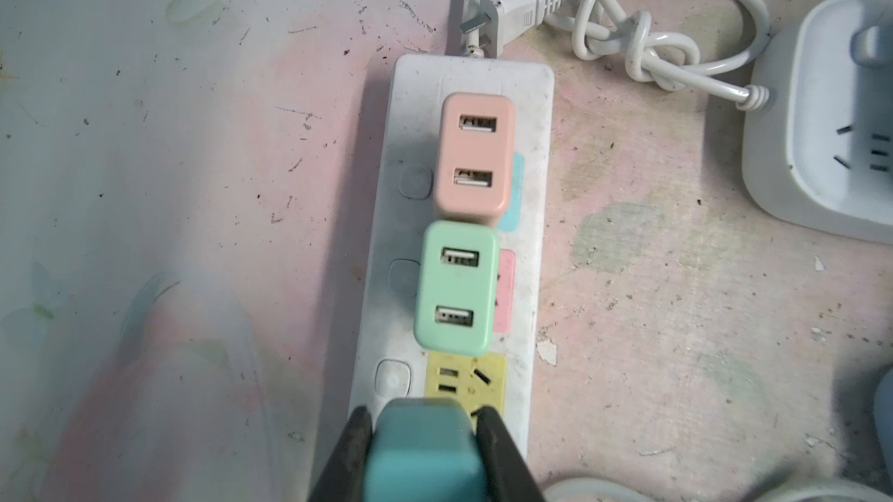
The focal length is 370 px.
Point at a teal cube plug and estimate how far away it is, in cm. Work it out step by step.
Position in the image: (459, 246)
Opposite edges: (418, 283), (495, 292)
Size in the image = √((495 - 418)² + (292 - 283)²) = 78 px
Physical size ≈ 2.6 cm
Depth = focal length · physical size / size in the image = 370 · 2.6 / 78 = 12.3 cm
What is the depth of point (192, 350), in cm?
20.1
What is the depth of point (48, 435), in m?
0.202
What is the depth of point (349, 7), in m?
0.220
